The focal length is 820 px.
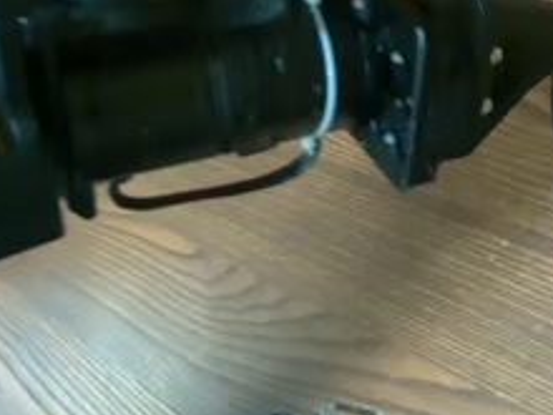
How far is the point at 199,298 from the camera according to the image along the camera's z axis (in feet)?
2.02

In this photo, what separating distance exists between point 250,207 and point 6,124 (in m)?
0.36

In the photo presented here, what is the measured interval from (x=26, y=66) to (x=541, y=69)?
0.19m

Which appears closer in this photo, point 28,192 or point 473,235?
point 28,192

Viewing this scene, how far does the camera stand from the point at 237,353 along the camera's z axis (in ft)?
1.91

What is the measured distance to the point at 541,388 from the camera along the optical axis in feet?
1.37

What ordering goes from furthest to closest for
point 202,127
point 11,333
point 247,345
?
1. point 11,333
2. point 247,345
3. point 202,127

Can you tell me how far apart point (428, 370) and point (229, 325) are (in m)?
0.17

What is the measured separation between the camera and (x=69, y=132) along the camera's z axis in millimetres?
244

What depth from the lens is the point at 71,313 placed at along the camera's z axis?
736mm

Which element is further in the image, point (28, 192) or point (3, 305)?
point (3, 305)

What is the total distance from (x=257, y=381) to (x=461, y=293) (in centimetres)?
17.4

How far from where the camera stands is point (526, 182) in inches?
17.13

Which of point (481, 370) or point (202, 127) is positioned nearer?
point (202, 127)

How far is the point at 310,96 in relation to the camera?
10.60 inches

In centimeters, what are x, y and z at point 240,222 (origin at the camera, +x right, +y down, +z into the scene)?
(-2.5, 1.0, 59.5)

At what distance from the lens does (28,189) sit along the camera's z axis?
0.23 m

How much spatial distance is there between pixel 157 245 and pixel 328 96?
41.1 centimetres

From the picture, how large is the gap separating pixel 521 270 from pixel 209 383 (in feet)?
0.86

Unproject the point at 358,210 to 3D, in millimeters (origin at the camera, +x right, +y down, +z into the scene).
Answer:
(53, 1, 517)

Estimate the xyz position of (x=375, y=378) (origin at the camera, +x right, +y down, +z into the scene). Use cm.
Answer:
(6.1, 10.2, 49.4)

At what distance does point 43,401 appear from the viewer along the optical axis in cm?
75.2

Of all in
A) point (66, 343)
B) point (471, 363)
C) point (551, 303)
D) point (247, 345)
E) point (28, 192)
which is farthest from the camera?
point (66, 343)
